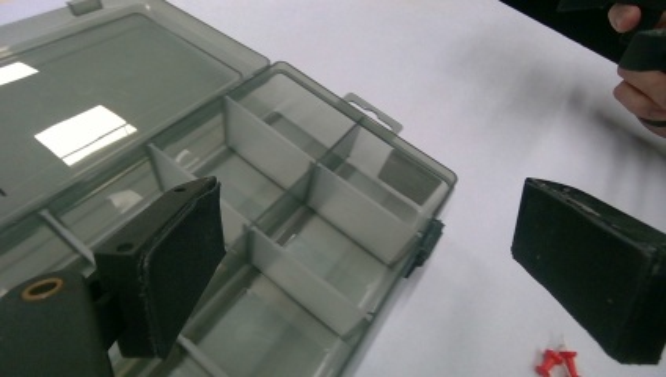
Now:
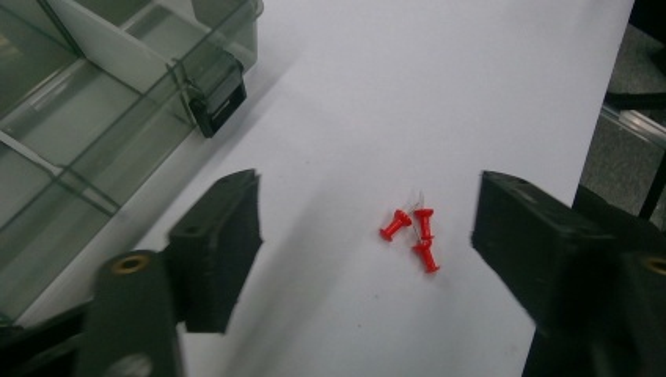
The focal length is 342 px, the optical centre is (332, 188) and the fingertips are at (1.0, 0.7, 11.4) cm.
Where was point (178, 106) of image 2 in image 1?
[407, 262]
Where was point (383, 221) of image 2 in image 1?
[537, 358]
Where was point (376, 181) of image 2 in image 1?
[524, 321]
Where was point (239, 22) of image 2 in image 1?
[440, 204]
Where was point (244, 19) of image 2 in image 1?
[442, 202]
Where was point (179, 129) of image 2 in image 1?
[390, 275]
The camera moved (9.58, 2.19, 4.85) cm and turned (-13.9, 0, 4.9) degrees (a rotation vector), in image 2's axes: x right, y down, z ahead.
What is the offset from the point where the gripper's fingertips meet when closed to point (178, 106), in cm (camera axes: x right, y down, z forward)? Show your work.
Same point in image 1: (407, 262)
Lens distortion: small
With the camera's turn undone = (407, 262) rotated by (13.9, 0, -4.9) degrees = (408, 172)
Parallax in x = 408 - 178 = 230 px
Pixels from centre = 408 - 332 = 76 px
Depth = (focal length × move right - pixels from centre × move ahead) / parallax = (342 × 9.58 - 76 × 4.85) / 230 = (3276.36 - 368.6) / 230 = 2907.76 / 230 = 12.6 cm
Right of the camera = (x - centre x) × depth / focal length = (178 - 332) × 12.6 / 342 = -5.7 cm
Down from the camera = (y - centre y) × depth / focal length = (106 - 188) × 12.6 / 342 = -3.0 cm
From the fingertips = (right, down, depth) - fingertips = (-5.7, -3.0, 12.6) - (1.0, 0.7, 11.4) = (-6.7, -3.7, 1.2) cm
Would the fingertips close on that exact spot? no
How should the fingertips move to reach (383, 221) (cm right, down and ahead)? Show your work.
Same point in image 1: (537, 358)
Lens distortion: small
With the camera's turn undone = (537, 358) rotated by (13.9, 0, -4.9) degrees = (530, 248)
Parallax in x = 530 - 383 = 147 px
Pixels from centre = 530 - 332 = 198 px
Depth = (focal length × move right - pixels from centre × move ahead) / parallax = (342 × 9.58 - 198 × 4.85) / 147 = (3276.36 - 960.3) / 147 = 2316.06 / 147 = 15.8 cm
Right of the camera = (x - centre x) × depth / focal length = (383 - 332) × 15.8 / 342 = 2.4 cm
Down from the camera = (y - centre y) × depth / focal length = (221 - 188) × 15.8 / 342 = 1.5 cm
From the fingertips = (right, down, depth) - fingertips = (2.4, 1.5, 15.8) - (1.0, 0.7, 11.4) = (1.4, 0.8, 4.4) cm
Would the fingertips close on that exact spot? no
